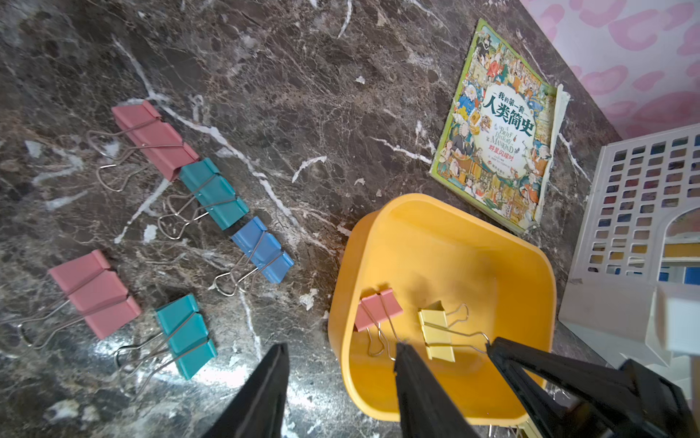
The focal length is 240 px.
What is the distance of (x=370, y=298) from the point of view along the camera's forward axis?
24.0 centimetres

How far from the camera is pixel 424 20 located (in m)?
0.30

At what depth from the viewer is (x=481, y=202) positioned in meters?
0.31

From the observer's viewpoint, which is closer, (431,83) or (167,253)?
(167,253)

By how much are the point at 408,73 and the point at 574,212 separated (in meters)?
0.36

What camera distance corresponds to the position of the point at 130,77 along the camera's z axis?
18.3cm

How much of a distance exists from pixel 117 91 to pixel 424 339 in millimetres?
345

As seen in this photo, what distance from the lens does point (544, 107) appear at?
1.206ft

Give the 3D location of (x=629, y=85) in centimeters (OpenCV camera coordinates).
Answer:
(50.7, -21.8, 43.1)

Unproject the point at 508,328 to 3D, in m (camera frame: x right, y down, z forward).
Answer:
(0.198, 0.123, 0.291)

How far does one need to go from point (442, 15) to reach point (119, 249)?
1.348ft

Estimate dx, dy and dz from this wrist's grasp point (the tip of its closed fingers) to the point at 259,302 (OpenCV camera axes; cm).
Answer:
(-7.1, 1.7, 11.6)

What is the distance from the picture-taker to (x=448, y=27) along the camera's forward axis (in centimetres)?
31.3

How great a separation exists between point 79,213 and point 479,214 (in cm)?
39.2

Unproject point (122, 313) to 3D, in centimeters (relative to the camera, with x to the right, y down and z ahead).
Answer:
(-14.9, 6.0, 16.7)

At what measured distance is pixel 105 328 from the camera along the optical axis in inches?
6.18

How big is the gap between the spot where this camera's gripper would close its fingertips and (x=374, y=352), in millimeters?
170

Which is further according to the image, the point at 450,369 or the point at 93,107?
the point at 450,369

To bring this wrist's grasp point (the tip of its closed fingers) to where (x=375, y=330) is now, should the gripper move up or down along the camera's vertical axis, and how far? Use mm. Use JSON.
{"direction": "down", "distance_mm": 56}

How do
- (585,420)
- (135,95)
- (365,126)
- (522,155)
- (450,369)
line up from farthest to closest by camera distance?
(522,155) → (450,369) → (365,126) → (135,95) → (585,420)

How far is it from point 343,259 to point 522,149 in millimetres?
306

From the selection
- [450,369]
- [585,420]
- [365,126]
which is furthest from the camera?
[450,369]

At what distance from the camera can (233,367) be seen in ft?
0.66

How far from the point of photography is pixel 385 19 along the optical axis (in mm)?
275

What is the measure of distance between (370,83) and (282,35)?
0.315ft

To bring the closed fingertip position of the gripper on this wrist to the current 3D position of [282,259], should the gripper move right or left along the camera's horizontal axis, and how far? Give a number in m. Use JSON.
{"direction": "left", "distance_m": 0.051}
